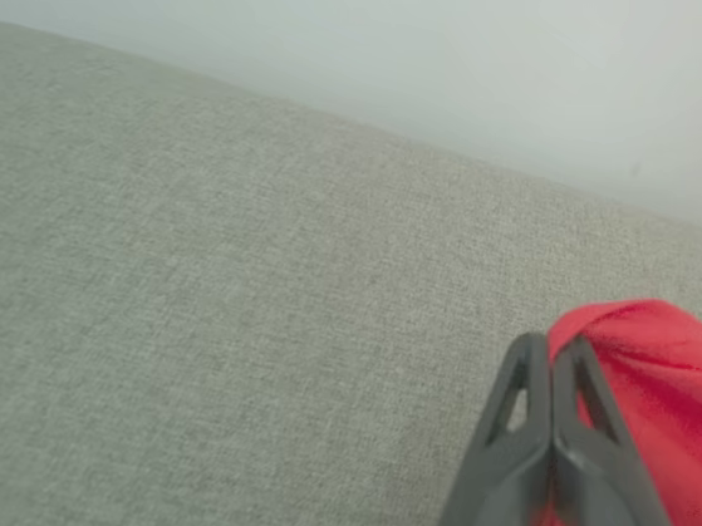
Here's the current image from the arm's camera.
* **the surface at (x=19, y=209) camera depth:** 221 mm
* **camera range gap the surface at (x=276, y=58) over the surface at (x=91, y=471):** 311 mm
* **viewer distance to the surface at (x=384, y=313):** 198 mm
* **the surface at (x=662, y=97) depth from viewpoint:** 393 mm
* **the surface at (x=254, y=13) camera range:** 450 mm
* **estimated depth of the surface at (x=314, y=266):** 212 mm
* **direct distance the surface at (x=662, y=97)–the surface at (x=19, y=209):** 369 mm
